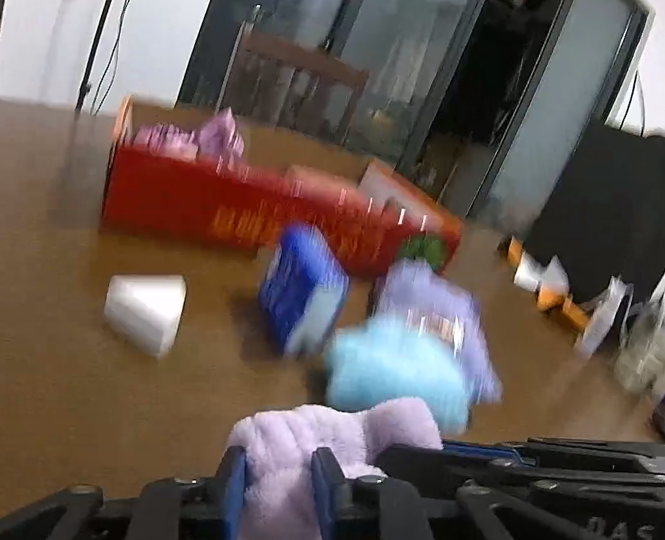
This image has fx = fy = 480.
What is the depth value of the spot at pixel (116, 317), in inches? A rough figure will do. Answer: The depth of the spot at pixel (116, 317) is 10 in.
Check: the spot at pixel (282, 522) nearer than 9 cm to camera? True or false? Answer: False
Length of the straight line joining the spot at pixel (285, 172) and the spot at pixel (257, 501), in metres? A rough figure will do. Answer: Between the spot at pixel (285, 172) and the spot at pixel (257, 501), the distance is 0.51 m.
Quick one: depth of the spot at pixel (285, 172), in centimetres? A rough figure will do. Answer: Measured from the camera, the spot at pixel (285, 172) is 60 cm away.
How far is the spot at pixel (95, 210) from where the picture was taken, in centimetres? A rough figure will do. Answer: The spot at pixel (95, 210) appears at a camera distance of 36 cm.
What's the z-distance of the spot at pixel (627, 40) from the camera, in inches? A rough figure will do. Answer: The spot at pixel (627, 40) lies at roughly 94 in from the camera.
